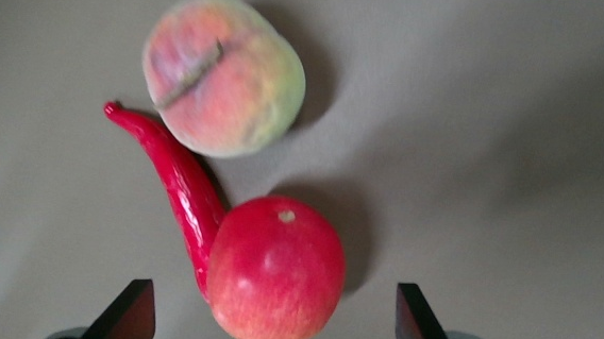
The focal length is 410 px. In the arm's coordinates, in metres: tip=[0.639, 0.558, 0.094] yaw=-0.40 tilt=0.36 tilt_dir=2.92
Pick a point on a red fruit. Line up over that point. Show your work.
Red fruit: pixel (275, 277)
Going straight down, the gripper lands at: (313, 245)
Offset right in the picture ≈ -0.013 m
Offset up in the picture ≈ -0.010 m
Picture right, in the arm's axes = (cos(yaw), sin(yaw)) = (cos(-0.40), sin(-0.40)) = (0.921, -0.389)
Picture up, in the arm's axes = (-sin(yaw), cos(yaw)) = (0.389, 0.921)
Move = offset right × picture right + offset up × picture up = -0.013 × (0.921, -0.389) + (-0.010) × (0.389, 0.921) = (-0.016, -0.004) m
New position = tip + move = (0.639, 0.558) + (-0.016, -0.004) = (0.623, 0.554) m
Distance to move = √((-0.016)² + (-0.004)²) = 0.016 m
Lined up to begin with (within 0.02 m)? 0.016 < 0.02, so yes
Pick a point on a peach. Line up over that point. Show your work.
Peach: pixel (225, 80)
Going straight down, the gripper lands at: (313, 245)
Offset right in the picture ≈ -0.035 m
Offset up in the picture ≈ 0.083 m
Picture right, in the arm's axes = (cos(yaw), sin(yaw)) = (cos(-0.40), sin(-0.40)) = (0.921, -0.389)
Picture up, in the arm's axes = (-sin(yaw), cos(yaw)) = (0.389, 0.921)
Move = offset right × picture right + offset up × picture up = -0.035 × (0.921, -0.389) + 0.083 × (0.389, 0.921) = (0.000, 0.090) m
New position = tip + move = (0.639, 0.558) + (0.000, 0.090) = (0.639, 0.648) m
Distance to move = √(0.000² + 0.090²) = 0.090 m
Lined up to begin with (within 0.02 m)? 0.090 ≥ 0.02, so no
